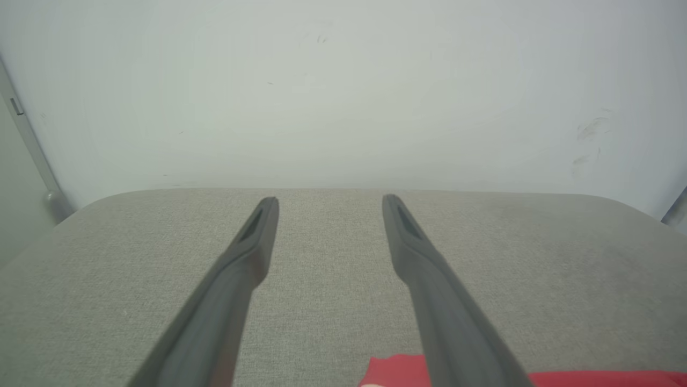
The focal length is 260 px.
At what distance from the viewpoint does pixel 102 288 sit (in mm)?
270

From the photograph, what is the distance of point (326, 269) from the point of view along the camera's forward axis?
31.0cm

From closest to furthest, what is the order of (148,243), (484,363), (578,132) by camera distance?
(484,363)
(148,243)
(578,132)

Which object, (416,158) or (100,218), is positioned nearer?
(100,218)

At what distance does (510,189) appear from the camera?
0.76 m

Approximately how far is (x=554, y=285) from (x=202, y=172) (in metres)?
0.72

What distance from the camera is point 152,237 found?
0.35 metres

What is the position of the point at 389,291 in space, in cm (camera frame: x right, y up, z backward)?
(5.2, -11.8, -28.7)

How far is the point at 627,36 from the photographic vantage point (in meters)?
0.58

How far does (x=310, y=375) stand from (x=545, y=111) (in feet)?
2.55

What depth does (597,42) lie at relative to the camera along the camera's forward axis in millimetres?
579

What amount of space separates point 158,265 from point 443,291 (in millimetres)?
345

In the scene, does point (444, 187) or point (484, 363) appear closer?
point (484, 363)

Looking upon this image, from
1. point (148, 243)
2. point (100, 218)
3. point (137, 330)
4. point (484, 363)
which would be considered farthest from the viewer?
point (100, 218)

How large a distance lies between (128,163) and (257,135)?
33.0 centimetres

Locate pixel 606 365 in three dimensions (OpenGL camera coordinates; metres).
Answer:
(0.249, -0.172, -0.228)

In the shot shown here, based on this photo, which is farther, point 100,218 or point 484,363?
point 100,218

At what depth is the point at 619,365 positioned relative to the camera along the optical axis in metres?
0.23

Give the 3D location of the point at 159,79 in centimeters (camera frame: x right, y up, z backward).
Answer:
(-38.3, 21.9, -54.4)

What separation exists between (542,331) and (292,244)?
29.0 cm

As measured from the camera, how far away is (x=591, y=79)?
0.62 metres

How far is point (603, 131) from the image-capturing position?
2.283ft

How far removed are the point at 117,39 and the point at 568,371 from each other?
0.84m
